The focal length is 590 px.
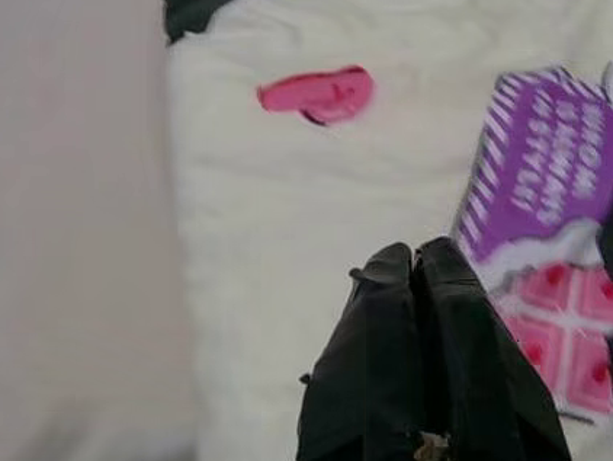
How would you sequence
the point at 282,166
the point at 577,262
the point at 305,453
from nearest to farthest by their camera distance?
the point at 305,453, the point at 577,262, the point at 282,166

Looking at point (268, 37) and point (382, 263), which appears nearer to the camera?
point (382, 263)

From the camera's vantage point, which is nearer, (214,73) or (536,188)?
(536,188)

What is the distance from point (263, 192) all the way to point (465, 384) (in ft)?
0.835

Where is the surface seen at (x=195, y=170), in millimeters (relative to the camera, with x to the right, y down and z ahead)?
(-64, -35, 348)

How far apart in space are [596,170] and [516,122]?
0.155 feet

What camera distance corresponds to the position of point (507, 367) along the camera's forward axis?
72mm

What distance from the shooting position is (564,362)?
0.241m

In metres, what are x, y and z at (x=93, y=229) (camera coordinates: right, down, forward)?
(-0.148, -0.002, 0.426)

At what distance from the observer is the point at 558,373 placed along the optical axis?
24.0 cm

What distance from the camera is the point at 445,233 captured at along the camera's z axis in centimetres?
26.9

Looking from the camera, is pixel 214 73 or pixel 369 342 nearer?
pixel 369 342

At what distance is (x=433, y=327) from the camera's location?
0.077 metres

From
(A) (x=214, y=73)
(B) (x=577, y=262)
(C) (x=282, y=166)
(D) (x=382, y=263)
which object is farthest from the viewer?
(A) (x=214, y=73)

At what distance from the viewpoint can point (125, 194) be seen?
0.433 meters

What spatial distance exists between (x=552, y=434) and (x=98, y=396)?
324 millimetres

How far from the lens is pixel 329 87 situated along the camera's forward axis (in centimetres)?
35.1

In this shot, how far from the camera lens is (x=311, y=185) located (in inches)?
12.08

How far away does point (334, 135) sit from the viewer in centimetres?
32.2

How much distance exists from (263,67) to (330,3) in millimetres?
77

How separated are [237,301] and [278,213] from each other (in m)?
0.050

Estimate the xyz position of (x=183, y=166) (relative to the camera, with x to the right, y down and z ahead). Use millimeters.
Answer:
(-73, -38, 356)

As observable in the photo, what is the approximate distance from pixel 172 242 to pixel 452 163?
19.3cm
